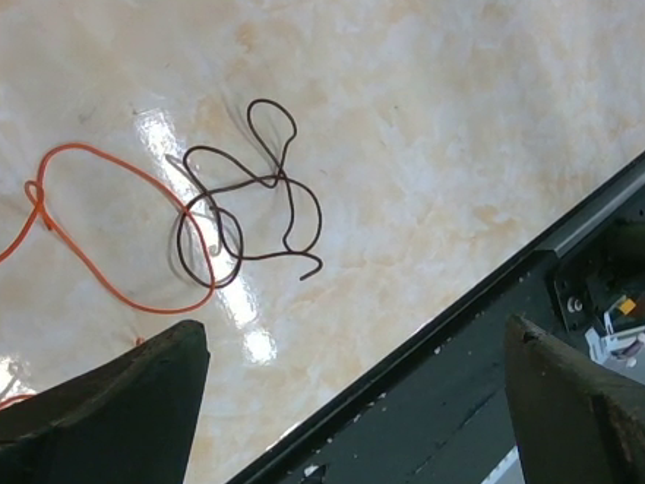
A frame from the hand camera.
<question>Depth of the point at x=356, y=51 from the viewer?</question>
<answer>I'd estimate 34.5 centimeters.</answer>
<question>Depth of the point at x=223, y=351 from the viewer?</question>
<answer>I'd estimate 30.2 centimeters.</answer>
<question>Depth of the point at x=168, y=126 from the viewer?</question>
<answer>I'd estimate 28.3 centimeters.</answer>
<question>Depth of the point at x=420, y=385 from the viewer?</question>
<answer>I'd estimate 38.1 centimeters.</answer>
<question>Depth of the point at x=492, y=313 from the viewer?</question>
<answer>I'd estimate 42.1 centimeters.</answer>
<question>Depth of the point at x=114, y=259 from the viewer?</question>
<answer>I'd estimate 27.0 centimeters.</answer>
